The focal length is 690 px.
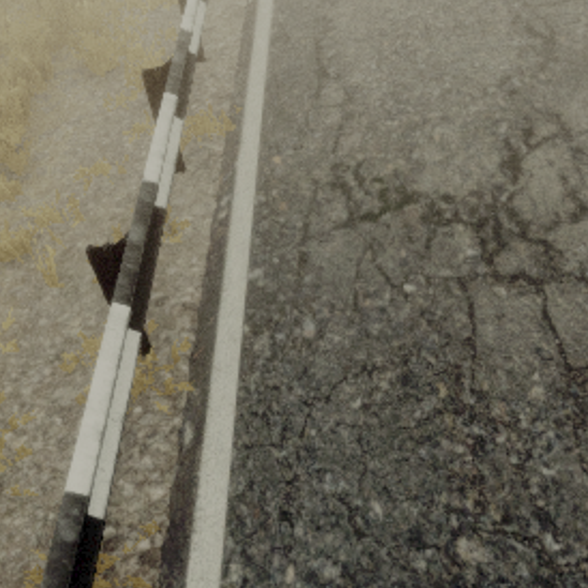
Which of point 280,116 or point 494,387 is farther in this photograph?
point 280,116

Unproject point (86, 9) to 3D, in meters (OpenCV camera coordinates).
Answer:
(-2.55, -3.46, 8.12)

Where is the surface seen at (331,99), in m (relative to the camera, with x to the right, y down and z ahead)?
(0.28, -1.65, 5.96)

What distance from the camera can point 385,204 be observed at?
4.86m

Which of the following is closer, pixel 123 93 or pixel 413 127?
pixel 413 127

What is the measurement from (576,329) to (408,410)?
1.02m

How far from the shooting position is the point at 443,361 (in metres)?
3.86

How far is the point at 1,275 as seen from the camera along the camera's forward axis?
5.16 meters

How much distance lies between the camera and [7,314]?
4840mm

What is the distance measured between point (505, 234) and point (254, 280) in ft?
5.21

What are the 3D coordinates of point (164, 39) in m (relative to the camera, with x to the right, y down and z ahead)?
(-1.53, -2.91, 7.76)

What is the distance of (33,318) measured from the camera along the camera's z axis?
478cm

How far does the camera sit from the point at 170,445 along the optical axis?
3.86m

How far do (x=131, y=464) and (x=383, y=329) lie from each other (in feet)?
5.38

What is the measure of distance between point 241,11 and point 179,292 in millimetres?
4502

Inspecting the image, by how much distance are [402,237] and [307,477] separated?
5.98ft

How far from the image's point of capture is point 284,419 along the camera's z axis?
3747mm

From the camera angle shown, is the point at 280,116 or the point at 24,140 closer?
the point at 280,116

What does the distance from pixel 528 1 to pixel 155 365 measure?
15.9ft

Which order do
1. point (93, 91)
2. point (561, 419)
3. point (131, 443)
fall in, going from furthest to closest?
point (93, 91)
point (131, 443)
point (561, 419)

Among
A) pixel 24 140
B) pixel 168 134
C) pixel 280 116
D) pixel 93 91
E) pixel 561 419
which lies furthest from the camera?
pixel 93 91

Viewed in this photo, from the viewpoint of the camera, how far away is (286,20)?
7240 millimetres

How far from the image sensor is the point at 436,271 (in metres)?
4.34
